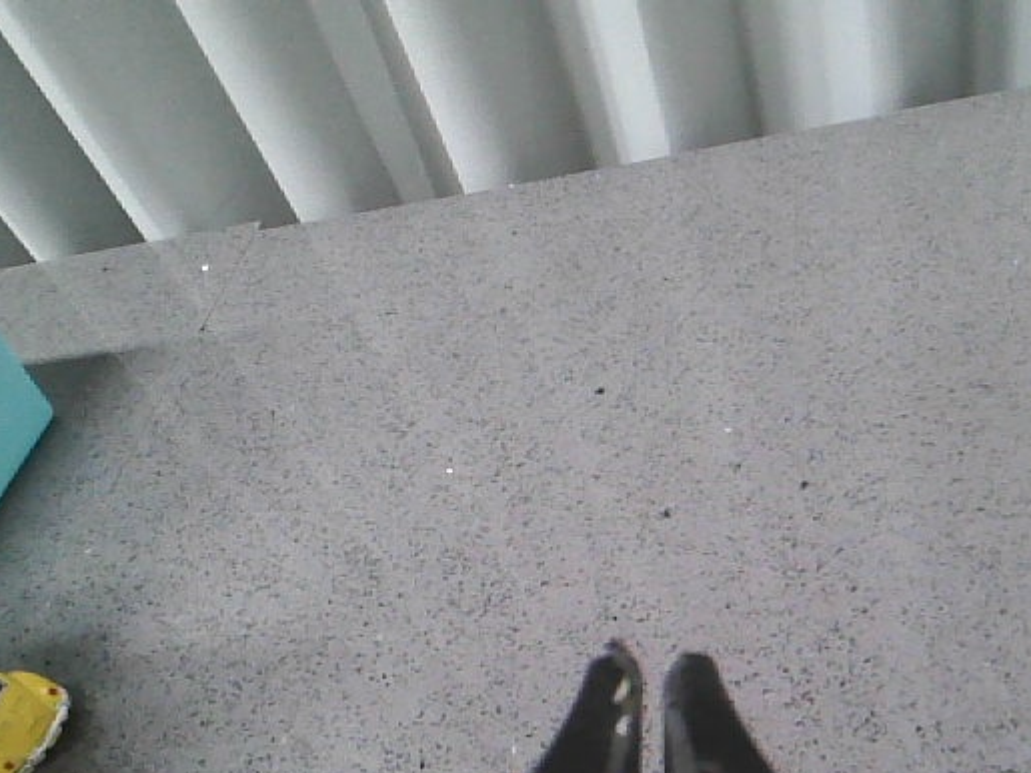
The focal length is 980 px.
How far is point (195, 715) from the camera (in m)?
0.405
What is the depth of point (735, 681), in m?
0.356
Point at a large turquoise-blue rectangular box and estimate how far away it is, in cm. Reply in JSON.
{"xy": [21, 409], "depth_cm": 55.6}
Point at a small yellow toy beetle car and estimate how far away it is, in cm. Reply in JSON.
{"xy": [29, 705], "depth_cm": 40.4}
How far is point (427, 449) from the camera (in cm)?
48.6
